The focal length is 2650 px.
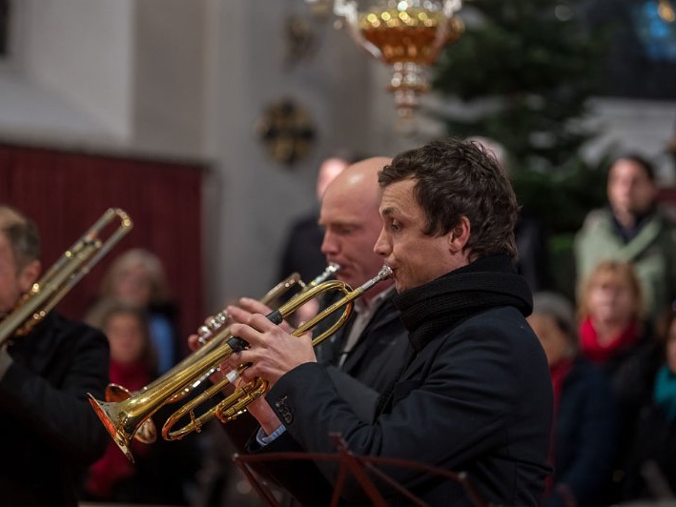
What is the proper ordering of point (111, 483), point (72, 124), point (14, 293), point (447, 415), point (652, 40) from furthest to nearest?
point (652, 40)
point (72, 124)
point (111, 483)
point (14, 293)
point (447, 415)

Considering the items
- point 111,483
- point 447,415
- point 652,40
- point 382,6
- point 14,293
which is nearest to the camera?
point 447,415

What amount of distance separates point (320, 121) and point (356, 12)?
13.0 meters

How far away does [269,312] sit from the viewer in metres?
7.22

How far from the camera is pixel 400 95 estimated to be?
1115 cm

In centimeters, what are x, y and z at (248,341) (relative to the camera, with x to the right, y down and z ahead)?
(-23, 22, 674)

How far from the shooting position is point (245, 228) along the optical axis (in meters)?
23.2

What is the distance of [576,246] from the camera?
1941 cm

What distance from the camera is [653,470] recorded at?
507 inches

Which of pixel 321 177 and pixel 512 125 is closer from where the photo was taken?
pixel 321 177

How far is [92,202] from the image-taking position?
2099 centimetres

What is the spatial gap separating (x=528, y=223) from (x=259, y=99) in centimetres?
604

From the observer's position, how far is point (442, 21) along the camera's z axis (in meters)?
10.8

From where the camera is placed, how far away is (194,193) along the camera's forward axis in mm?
22663

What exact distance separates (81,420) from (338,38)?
1617 centimetres

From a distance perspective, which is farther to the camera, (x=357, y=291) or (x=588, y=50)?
(x=588, y=50)

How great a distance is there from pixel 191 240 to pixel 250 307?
50.7ft

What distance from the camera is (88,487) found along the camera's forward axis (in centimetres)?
1450

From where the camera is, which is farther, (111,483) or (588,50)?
(588,50)

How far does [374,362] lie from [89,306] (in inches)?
445

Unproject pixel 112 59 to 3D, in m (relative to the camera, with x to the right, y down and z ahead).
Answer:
(-1.85, -1.59, 21.79)

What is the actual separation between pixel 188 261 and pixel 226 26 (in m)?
2.11

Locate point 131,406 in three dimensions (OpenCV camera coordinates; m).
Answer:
(-0.58, 0.43, 7.41)
